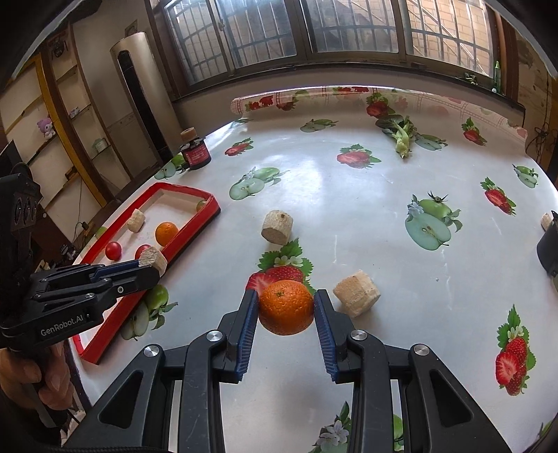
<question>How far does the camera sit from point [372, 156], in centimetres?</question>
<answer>Approx. 32.6 centimetres.</answer>
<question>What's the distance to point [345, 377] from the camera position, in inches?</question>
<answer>Approx. 2.4 inches.</answer>
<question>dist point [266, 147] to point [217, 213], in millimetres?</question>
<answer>Approx. 208 millimetres.</answer>
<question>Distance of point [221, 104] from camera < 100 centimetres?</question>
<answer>No.</answer>
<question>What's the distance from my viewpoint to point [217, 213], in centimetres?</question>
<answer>Approx. 29.9 centimetres.</answer>
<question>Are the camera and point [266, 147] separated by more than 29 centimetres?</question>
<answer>Yes.</answer>
